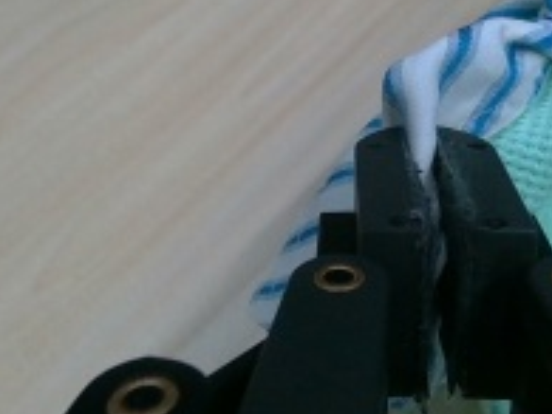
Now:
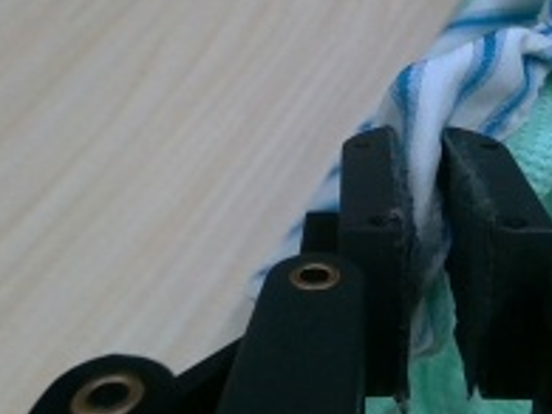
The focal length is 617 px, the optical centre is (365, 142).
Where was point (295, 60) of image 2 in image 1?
hidden
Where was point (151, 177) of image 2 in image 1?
hidden
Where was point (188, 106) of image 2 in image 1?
hidden
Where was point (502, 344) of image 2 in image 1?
on the gripper
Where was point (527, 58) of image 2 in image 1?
moved
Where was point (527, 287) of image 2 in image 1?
on the gripper
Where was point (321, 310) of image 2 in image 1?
on the gripper
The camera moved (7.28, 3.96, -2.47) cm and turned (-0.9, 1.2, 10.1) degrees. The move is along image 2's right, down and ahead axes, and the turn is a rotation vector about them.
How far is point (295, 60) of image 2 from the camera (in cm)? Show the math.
Match in image 1: hidden, so can't triangulate
Depth ~ 24.0 cm
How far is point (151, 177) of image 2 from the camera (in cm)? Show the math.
Match in image 1: hidden, so can't triangulate
Depth ~ 21.6 cm
